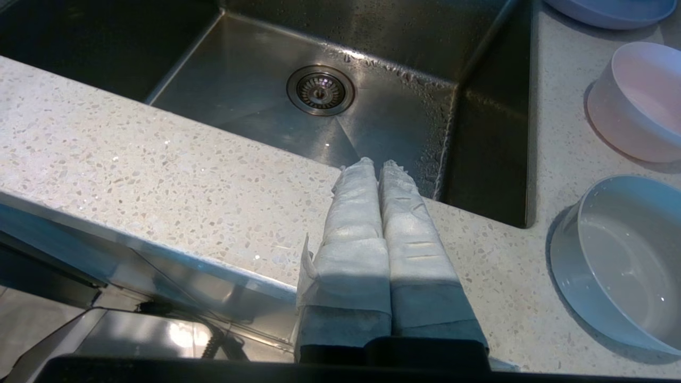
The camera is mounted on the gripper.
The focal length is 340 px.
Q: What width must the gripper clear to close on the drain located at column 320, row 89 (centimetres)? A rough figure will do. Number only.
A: 12
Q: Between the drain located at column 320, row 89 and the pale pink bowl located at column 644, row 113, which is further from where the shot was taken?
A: drain
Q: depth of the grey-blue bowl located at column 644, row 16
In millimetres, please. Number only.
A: 381
